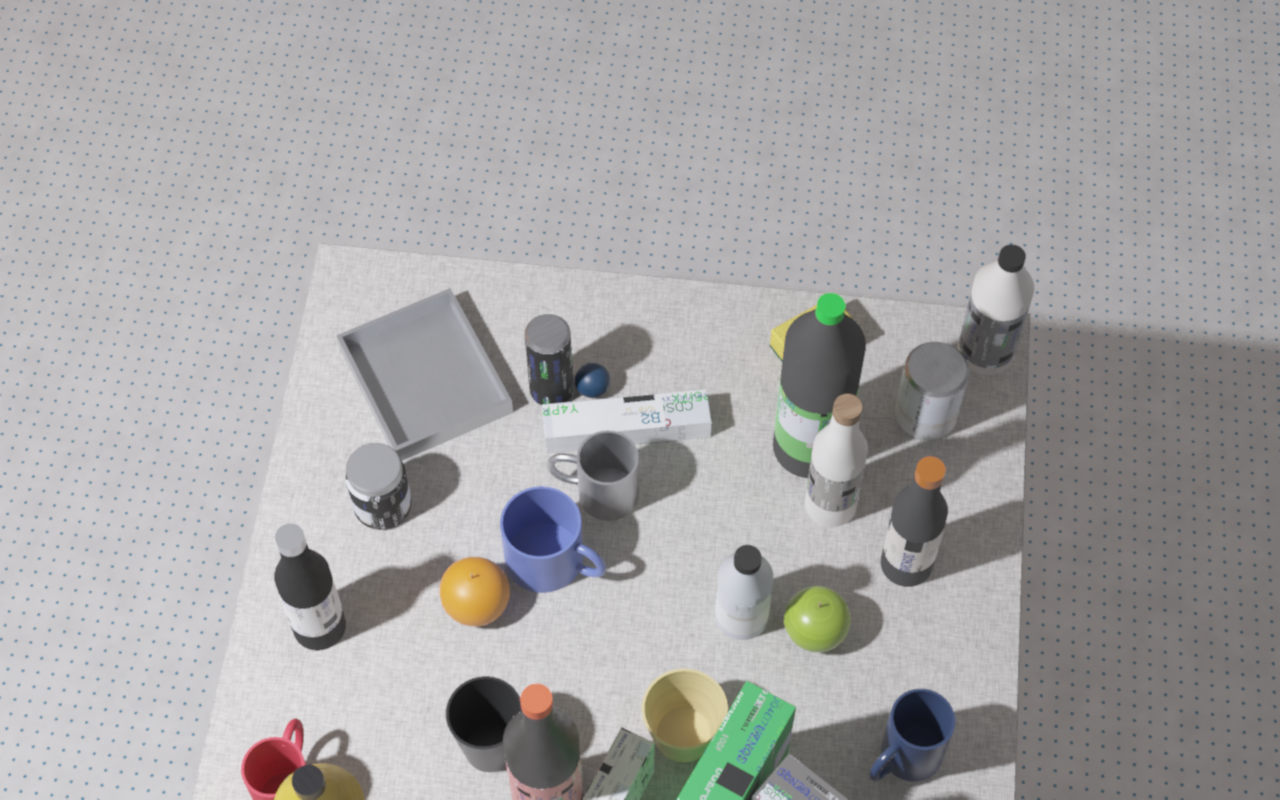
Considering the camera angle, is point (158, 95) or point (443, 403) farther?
point (158, 95)

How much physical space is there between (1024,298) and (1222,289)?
1374 mm

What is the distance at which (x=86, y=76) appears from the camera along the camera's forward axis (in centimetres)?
385.8

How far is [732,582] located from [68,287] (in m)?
1.808

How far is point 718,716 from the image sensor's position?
2247 mm

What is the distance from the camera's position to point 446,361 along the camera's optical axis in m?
2.515

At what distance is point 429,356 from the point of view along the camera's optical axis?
2.519 metres

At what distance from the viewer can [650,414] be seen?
8.002 feet

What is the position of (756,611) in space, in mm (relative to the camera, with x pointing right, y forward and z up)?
(127, 2278, -230)

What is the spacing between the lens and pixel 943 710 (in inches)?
87.32

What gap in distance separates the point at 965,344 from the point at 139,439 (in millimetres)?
1581

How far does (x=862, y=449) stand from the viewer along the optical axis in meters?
2.286

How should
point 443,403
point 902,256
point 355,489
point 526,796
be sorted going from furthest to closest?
point 902,256 > point 443,403 > point 355,489 > point 526,796

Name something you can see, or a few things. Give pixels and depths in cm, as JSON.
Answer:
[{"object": "mug", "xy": [915, 736], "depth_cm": 228.1}, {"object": "jar", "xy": [378, 486], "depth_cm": 232.6}]

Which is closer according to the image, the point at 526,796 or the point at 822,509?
the point at 526,796

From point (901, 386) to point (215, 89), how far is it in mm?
1872

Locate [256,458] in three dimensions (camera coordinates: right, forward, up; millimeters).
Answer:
(-634, 3467, -97)

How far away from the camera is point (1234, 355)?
3.564 meters
